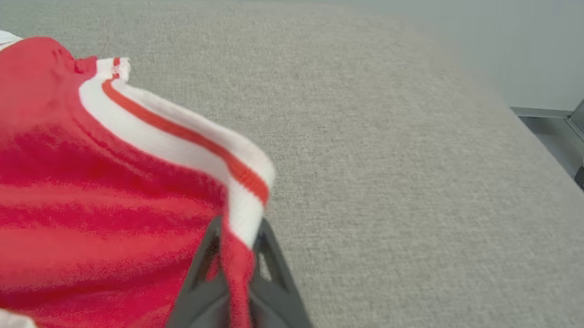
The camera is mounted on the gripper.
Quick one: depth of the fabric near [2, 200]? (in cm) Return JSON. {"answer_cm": 15.0}
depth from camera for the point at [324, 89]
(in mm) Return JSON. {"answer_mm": 257}
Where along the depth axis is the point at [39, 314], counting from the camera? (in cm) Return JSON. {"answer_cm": 13.2}
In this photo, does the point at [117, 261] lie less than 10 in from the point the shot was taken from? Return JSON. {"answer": true}
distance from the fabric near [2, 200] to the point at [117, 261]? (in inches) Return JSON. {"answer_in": 2.2}
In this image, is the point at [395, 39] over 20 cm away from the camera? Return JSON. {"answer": true}
